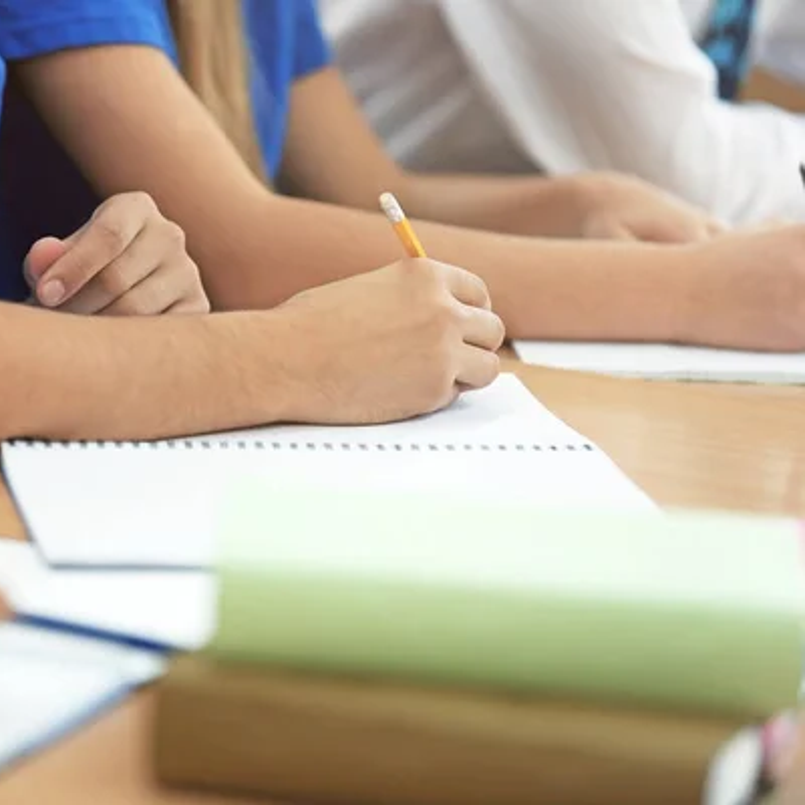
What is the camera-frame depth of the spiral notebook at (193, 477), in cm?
172.6
